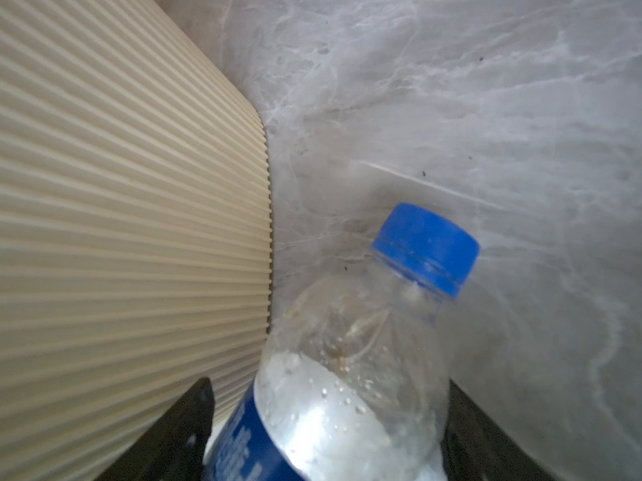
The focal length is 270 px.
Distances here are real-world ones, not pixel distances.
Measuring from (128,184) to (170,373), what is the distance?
58 mm

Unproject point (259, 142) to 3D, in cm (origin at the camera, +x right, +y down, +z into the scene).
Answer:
(-3.4, -5.2, 15.2)

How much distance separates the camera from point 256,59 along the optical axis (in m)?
0.176

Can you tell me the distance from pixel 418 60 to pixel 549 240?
9.2 cm

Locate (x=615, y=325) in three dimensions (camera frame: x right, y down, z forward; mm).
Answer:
(93, 25, 85)

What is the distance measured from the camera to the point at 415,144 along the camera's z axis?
121 millimetres

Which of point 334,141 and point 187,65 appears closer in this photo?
point 187,65

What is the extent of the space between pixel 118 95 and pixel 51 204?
1.48 inches

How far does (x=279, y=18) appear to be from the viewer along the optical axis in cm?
17.1

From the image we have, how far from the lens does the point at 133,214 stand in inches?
3.15

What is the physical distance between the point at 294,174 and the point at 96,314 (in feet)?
0.341

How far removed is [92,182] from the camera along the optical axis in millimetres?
71

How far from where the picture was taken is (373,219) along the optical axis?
12.5cm

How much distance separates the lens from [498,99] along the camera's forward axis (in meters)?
0.109

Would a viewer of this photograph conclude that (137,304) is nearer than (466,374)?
Yes

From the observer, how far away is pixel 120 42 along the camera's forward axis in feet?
0.278

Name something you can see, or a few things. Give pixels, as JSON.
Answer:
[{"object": "blue-capped bottle", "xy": [352, 375]}]
